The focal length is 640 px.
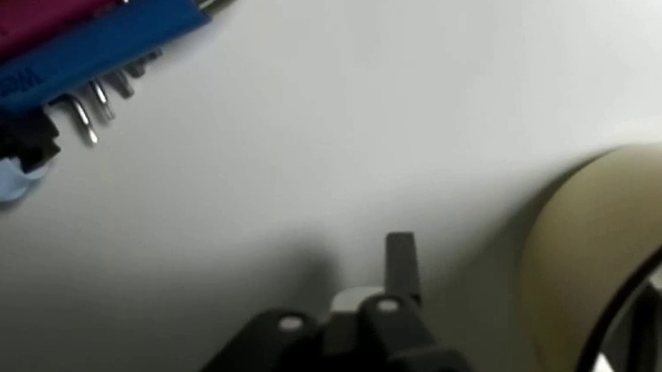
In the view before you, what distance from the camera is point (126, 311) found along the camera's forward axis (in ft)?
0.726

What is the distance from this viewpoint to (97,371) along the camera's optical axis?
0.228 meters

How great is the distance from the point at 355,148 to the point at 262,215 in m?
0.037

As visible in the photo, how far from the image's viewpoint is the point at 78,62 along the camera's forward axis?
178mm

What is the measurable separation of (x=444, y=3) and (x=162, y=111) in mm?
91

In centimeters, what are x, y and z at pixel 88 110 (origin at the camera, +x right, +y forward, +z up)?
(-7.3, 20.3, 2.3)

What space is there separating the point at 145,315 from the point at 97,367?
0.088 feet

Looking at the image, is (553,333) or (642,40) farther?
(642,40)

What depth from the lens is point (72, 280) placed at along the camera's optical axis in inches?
8.68

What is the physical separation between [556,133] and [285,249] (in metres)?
0.094

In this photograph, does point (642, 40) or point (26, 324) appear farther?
point (26, 324)

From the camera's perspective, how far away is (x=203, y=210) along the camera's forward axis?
0.210m

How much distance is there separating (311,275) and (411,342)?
0.103 metres

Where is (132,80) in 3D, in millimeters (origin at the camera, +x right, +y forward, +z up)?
(-60, 201, 32)

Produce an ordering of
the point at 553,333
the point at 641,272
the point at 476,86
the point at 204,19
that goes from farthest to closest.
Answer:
the point at 476,86 > the point at 204,19 > the point at 553,333 > the point at 641,272

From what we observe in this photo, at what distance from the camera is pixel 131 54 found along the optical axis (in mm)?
178

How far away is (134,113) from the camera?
204 millimetres

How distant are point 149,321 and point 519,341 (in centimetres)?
12.4

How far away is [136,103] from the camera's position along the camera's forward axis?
0.668 ft

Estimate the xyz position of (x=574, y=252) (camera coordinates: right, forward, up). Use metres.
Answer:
(0.060, 0.155, -0.017)

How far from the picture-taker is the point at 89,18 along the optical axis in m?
0.181

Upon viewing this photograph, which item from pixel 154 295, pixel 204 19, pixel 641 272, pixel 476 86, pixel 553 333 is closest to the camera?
pixel 641 272
